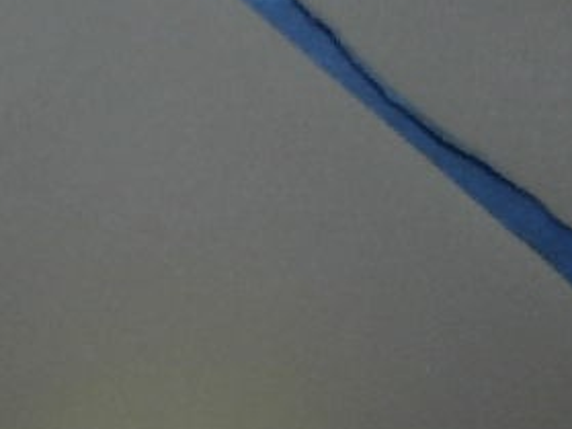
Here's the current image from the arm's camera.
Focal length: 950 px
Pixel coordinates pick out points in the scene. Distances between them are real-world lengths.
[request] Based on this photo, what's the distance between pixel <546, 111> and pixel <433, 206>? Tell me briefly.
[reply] Straight-line distance, pixel <546, 111> to pixel <433, 206>: 3.3 cm.
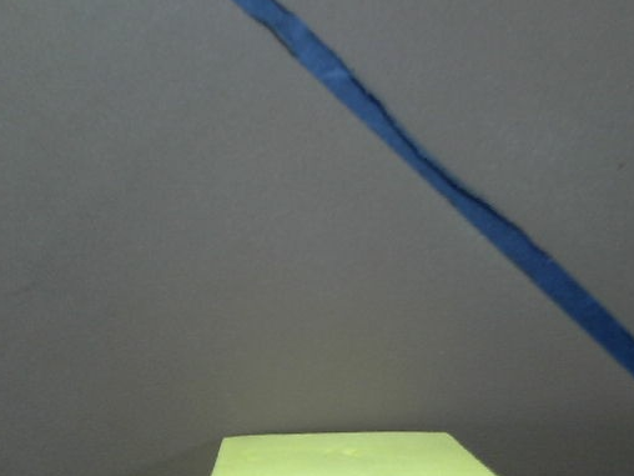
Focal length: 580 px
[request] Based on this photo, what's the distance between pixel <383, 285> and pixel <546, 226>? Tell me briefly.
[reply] Straight-line distance, pixel <383, 285> to pixel <546, 226>: 5.3 cm.
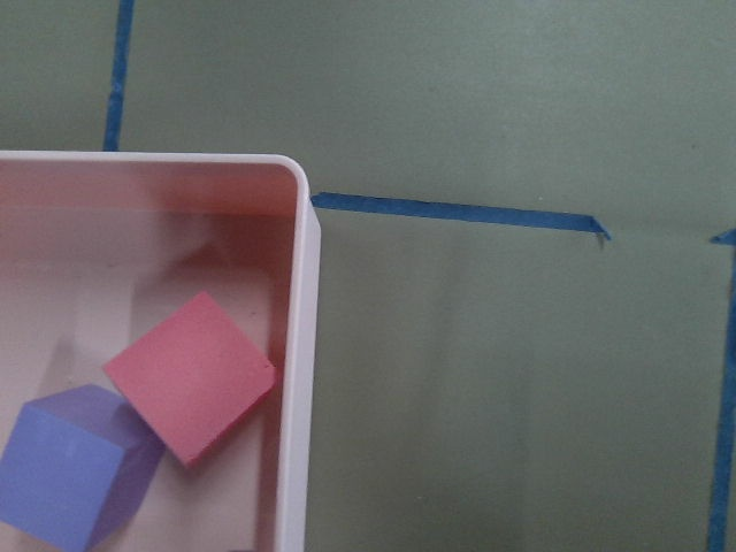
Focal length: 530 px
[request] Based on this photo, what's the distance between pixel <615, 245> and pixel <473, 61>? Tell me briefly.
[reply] Straight-line distance, pixel <615, 245> to pixel <473, 61>: 14.4 cm.
